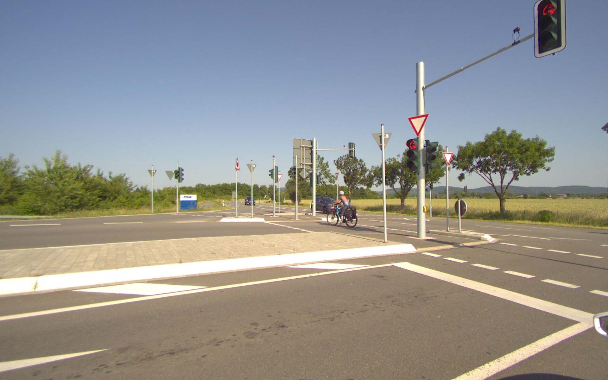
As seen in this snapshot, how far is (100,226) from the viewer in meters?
11.7

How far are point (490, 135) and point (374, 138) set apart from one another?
2947cm

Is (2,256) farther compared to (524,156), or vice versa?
(524,156)

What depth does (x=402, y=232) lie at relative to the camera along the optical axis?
12000mm

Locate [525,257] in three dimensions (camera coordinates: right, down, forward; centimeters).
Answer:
(520, 150, 741)

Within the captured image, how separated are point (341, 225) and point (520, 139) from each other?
27089 mm

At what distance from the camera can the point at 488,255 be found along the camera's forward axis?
7.63 metres

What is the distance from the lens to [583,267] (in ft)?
21.7

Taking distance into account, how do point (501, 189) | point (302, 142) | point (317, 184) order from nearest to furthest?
1. point (302, 142)
2. point (501, 189)
3. point (317, 184)

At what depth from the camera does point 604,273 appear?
614 centimetres

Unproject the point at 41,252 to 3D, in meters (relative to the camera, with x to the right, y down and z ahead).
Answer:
(-5.19, 1.13, 6.11)

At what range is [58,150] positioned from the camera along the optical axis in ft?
91.5

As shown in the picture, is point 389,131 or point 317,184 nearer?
point 389,131

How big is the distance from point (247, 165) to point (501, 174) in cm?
2902

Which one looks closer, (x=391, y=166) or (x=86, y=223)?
(x=86, y=223)

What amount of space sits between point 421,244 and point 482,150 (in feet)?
96.8

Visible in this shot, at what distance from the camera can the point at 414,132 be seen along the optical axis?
11.1 meters

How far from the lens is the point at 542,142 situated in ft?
108

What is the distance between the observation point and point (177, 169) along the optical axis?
81.5 ft

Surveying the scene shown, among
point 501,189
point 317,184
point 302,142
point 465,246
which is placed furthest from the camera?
point 317,184

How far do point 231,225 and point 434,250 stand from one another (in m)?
8.43

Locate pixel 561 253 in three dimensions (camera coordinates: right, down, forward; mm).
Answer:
(6696, 1533, 8190)

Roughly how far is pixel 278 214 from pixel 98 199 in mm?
23031
